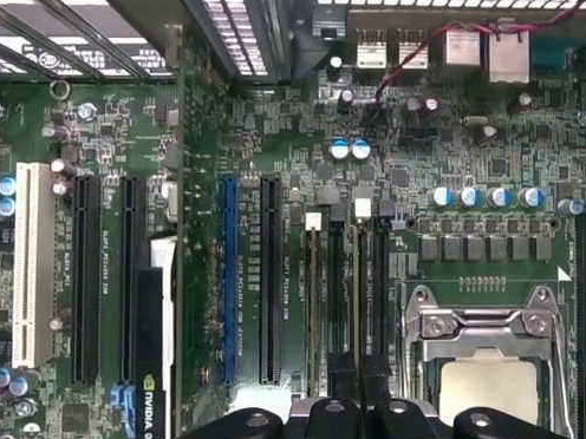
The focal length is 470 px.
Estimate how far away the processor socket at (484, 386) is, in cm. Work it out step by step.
Physical size: about 4.3 cm
Edges: (440, 387), (536, 386)
Size in the image = sqrt((536 - 440)^2 + (387 - 386)^2) = 96 px
Distance = focal length * physical size / size in the image = 470 * 4.3 / 96 = 21.1 cm
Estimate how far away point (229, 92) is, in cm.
20.8
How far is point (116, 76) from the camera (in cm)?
20.5
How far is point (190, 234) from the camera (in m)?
0.149
